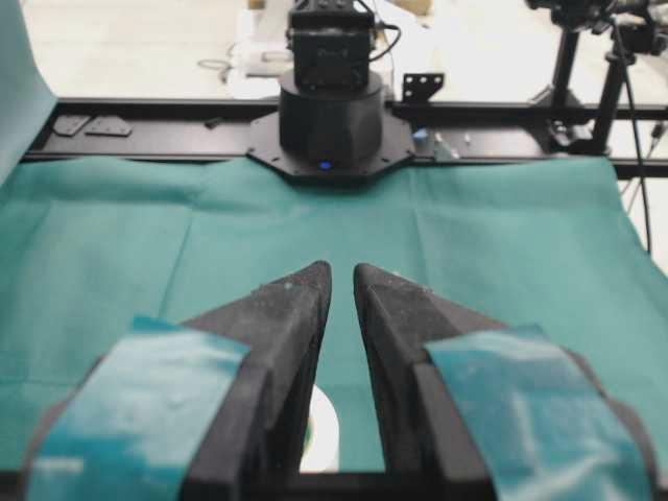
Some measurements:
Depth to the surface at (x=519, y=276), please. I need it in mm.
635 millimetres
What's the range from the camera to the roll located at (x=321, y=427) in mm?
401 millimetres
Can you tell if the surface at (x=85, y=67) is more than 2000 millimetres away from the camera? Reply YES or NO.
YES
Roughly how far is the surface at (x=314, y=198) from the roll located at (x=321, y=427) in the actual scene in mm?
393 millimetres
